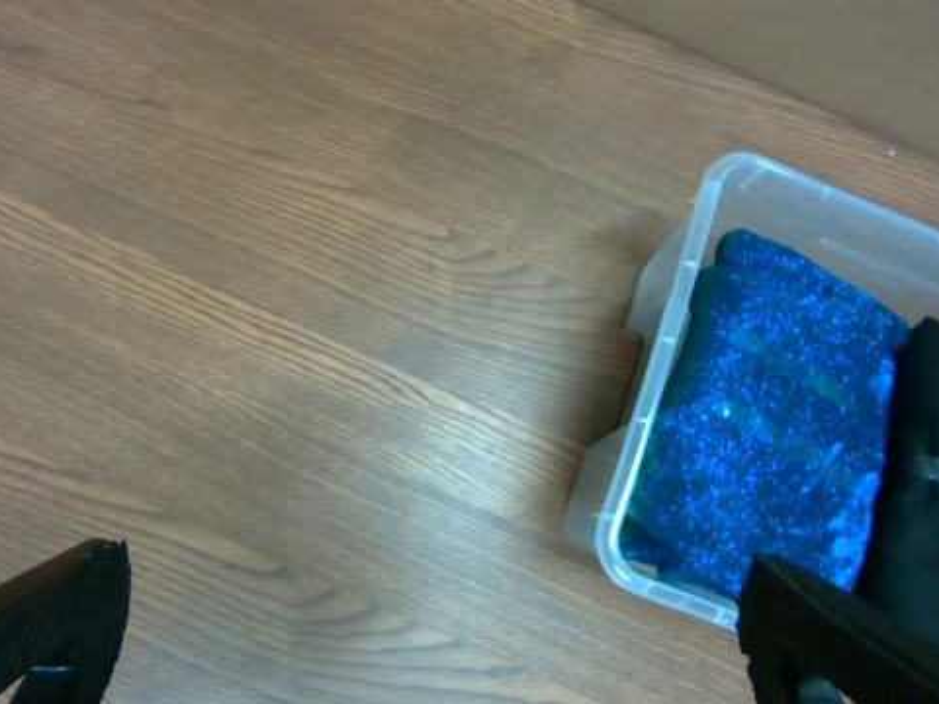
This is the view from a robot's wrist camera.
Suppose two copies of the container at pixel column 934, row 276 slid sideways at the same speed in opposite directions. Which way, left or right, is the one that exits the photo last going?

left

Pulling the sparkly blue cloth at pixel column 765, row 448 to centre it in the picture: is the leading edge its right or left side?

left

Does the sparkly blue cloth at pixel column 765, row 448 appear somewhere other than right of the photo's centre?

no

